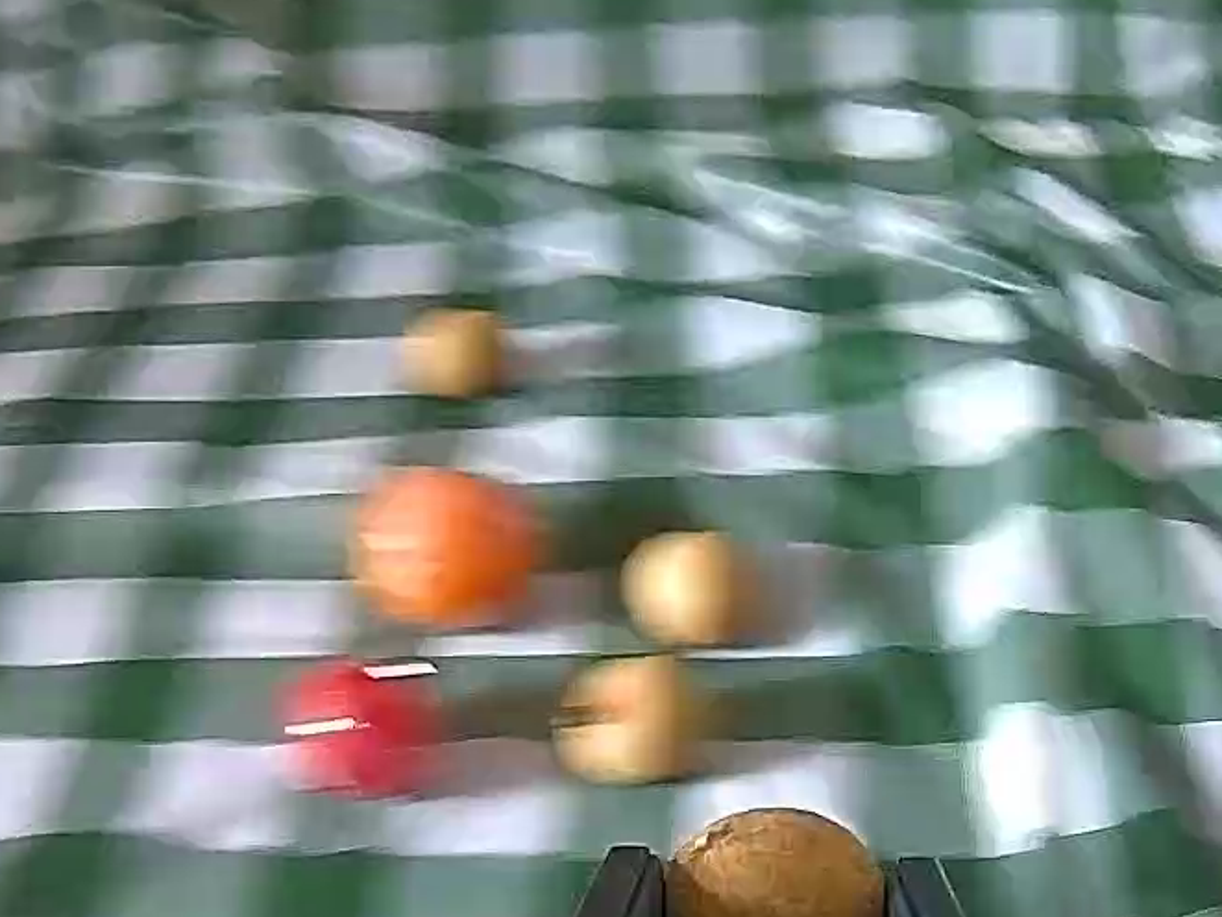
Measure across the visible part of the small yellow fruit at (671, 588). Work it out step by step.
Real size ≈ 3.0 cm
Edge pixels: (622, 588), (751, 588)
Apparent size = 751 − 622 = 129 px
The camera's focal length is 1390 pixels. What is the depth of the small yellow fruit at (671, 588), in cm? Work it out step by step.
Distance from the camera = focal length × real size / apparent size = 1390 × 3.0 / 129 = 32.3 cm
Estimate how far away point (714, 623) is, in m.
0.305
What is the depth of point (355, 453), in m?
0.369
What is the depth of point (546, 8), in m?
0.500
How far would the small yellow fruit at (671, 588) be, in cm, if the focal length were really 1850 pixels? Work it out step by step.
Distance from the camera = focal length × real size / apparent size = 1850 × 3.0 / 129 = 43.0 cm
